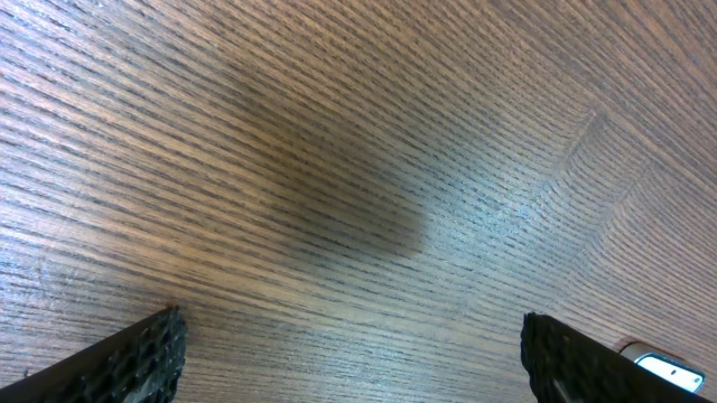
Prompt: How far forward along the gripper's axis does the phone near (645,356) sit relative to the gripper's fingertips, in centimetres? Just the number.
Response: 5.1

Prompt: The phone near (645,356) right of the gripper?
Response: yes

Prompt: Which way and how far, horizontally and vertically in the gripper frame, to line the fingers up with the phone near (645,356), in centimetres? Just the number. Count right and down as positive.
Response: [13.7, 6.8]

